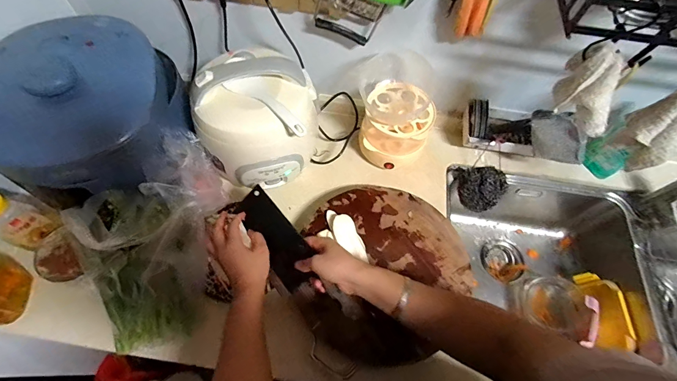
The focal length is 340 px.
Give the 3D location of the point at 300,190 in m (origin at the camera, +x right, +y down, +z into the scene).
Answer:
(-0.081, -0.001, 0.717)

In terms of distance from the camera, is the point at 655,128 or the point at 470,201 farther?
the point at 470,201

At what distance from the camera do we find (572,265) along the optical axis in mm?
860

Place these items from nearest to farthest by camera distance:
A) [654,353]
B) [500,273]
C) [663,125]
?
[663,125] → [654,353] → [500,273]

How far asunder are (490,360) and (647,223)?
588mm

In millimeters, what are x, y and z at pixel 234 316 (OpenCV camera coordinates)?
(-147, 179, 479)

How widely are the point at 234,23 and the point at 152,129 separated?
0.282 metres

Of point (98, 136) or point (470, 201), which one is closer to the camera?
point (98, 136)

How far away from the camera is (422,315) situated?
1.433 ft

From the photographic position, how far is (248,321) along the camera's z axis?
470mm

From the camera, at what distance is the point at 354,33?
63.4 centimetres

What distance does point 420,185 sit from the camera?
73.6 cm

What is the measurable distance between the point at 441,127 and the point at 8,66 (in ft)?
2.574

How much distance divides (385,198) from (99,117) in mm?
501

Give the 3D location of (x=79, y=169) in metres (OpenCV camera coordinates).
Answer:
(-0.386, -0.031, 0.505)

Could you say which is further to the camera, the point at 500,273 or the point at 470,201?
the point at 500,273

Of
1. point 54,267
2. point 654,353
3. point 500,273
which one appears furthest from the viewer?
point 500,273

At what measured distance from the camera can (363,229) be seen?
642 millimetres

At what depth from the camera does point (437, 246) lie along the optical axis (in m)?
0.631

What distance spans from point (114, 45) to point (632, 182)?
3.508ft

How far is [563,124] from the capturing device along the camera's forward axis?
0.588m

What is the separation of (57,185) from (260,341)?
1.256 feet

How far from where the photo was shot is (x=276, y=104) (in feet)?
1.831
